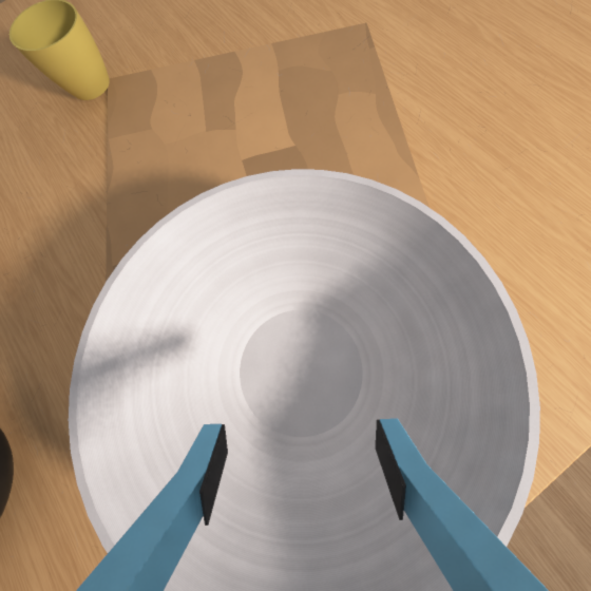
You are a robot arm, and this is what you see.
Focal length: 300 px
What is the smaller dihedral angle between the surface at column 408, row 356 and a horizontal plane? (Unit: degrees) roughly 47 degrees
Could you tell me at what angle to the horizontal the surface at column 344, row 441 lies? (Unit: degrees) roughly 45 degrees
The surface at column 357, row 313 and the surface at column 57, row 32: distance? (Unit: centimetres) roughly 40.1 cm
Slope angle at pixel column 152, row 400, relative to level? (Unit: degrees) roughly 50 degrees
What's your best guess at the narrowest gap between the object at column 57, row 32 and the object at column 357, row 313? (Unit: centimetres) roughly 23.2 cm
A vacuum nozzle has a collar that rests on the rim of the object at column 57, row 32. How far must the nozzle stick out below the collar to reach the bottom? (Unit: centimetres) roughly 5.4 cm
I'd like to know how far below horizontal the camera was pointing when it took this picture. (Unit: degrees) roughly 74 degrees
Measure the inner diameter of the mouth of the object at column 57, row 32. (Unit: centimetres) roughly 6.0 cm
